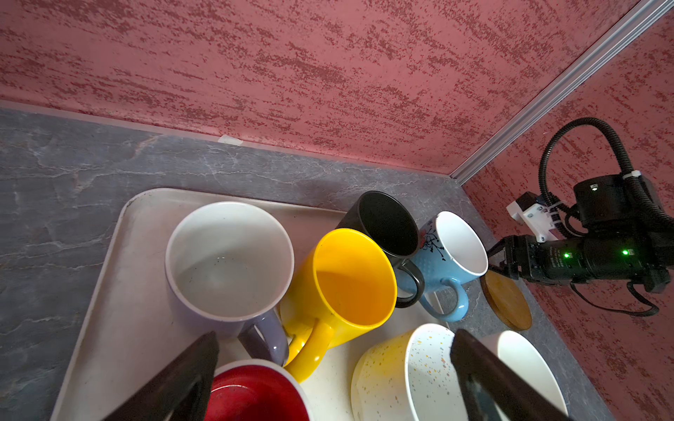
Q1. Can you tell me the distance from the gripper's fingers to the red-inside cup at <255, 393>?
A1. 14.0 centimeters

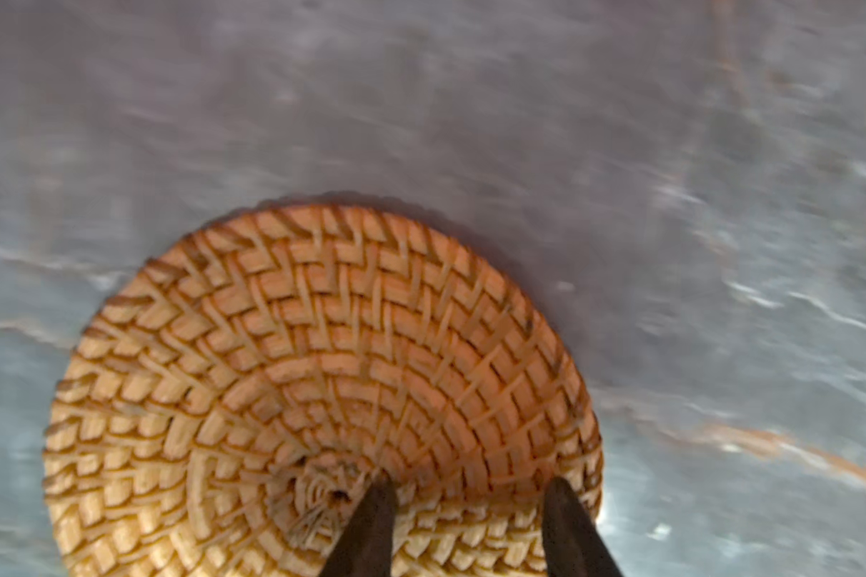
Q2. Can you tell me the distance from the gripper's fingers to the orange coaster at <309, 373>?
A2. 4.0 centimeters

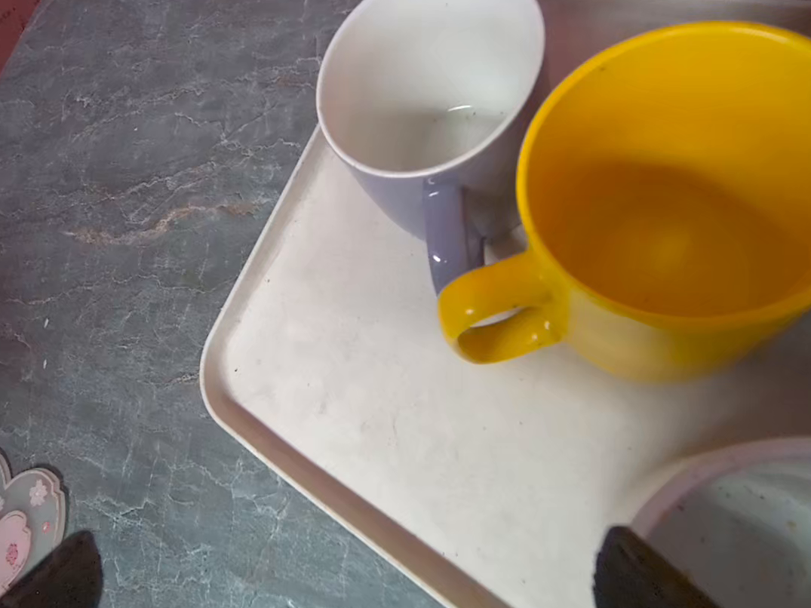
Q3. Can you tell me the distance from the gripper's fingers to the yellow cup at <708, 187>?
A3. 17.9 centimeters

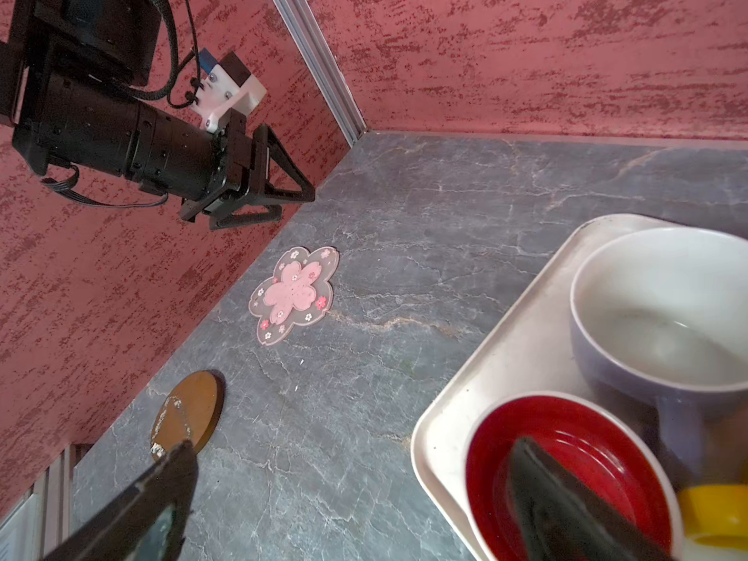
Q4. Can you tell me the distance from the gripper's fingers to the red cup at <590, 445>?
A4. 15.2 centimeters

